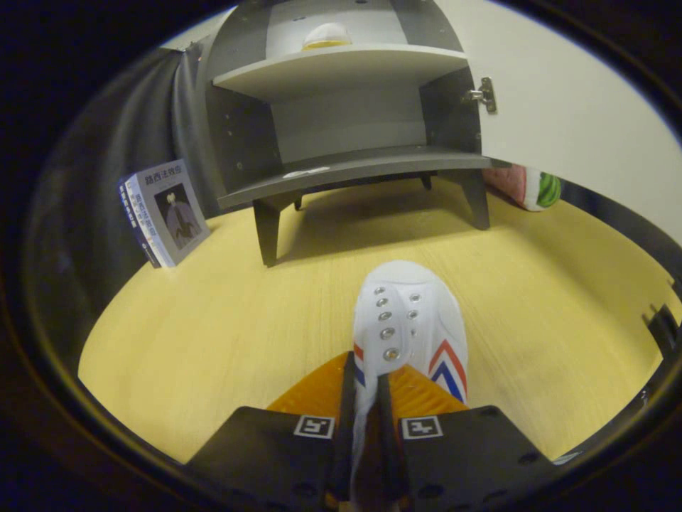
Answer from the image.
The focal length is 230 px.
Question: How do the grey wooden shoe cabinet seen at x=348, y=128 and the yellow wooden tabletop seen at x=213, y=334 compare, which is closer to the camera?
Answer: the yellow wooden tabletop

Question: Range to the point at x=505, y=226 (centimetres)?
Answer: 32.0 cm

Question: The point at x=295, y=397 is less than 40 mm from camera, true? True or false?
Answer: false

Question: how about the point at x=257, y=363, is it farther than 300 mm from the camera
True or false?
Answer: false

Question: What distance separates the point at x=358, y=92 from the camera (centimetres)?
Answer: 38.3 cm

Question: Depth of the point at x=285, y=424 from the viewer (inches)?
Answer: 2.4 in

